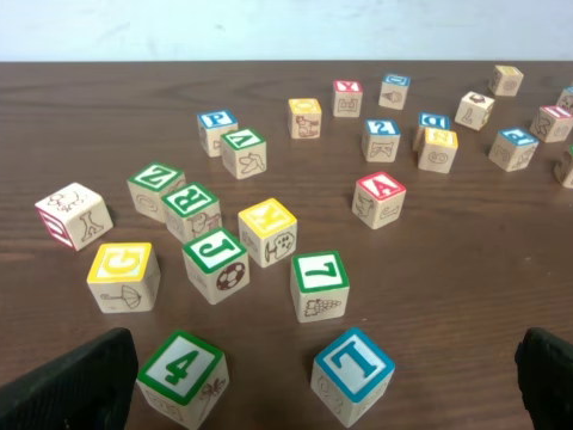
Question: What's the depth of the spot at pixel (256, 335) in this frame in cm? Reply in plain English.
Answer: The spot at pixel (256, 335) has a depth from the camera of 23.4 cm.

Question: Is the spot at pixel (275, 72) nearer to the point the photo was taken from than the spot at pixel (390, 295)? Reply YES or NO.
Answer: NO

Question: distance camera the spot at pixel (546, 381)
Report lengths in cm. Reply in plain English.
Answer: From the viewpoint of this photo, the spot at pixel (546, 381) is 7.7 cm away.

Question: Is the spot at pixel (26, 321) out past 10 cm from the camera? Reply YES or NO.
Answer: YES

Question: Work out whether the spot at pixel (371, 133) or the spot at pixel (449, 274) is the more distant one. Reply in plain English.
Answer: When the spot at pixel (371, 133) and the spot at pixel (449, 274) are compared by camera distance, the farther is the spot at pixel (371, 133).

